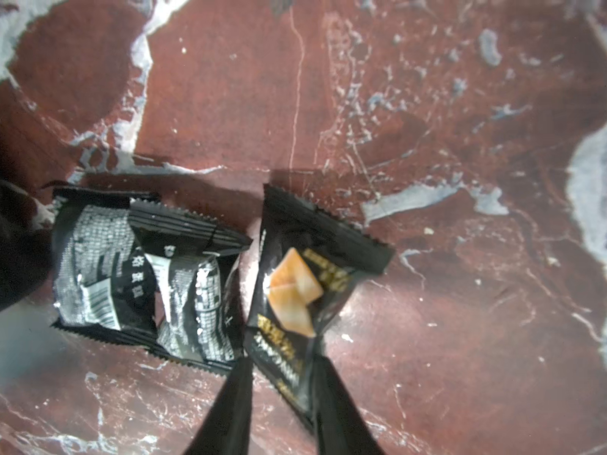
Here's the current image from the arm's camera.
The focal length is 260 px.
The z-distance from the camera to point (378, 39) is three inches.
The camera is separated from point (149, 97) by four inches.
The camera depth at point (368, 146) is four inches.
The segment joining point (378, 39) and point (22, 278) has a length of eight inches.
The camera sees point (22, 278) at a depth of five inches.
In this image, the depth of point (52, 367) is roughly seven inches.
